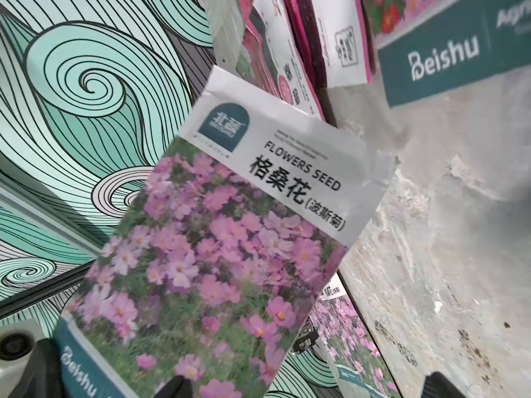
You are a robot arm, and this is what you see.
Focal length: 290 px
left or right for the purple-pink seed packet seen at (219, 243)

I'd say left.

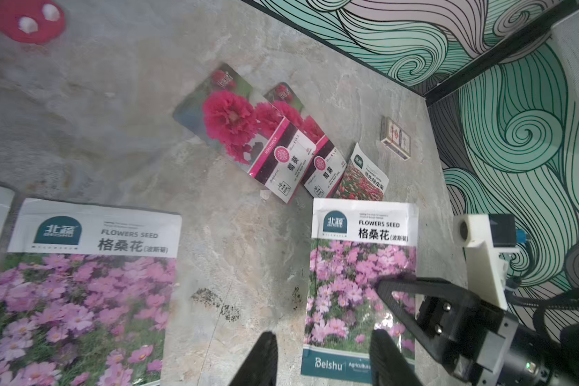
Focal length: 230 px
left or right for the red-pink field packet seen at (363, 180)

I'd say right.

